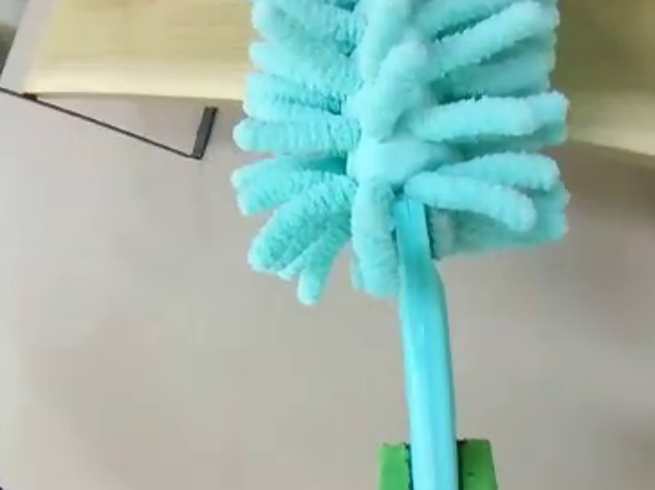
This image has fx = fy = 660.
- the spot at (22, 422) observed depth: 580 millimeters
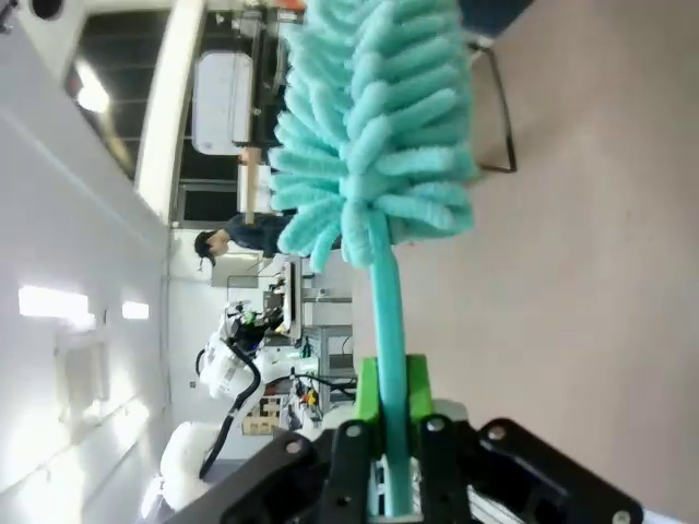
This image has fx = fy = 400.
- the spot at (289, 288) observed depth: 2447 millimeters
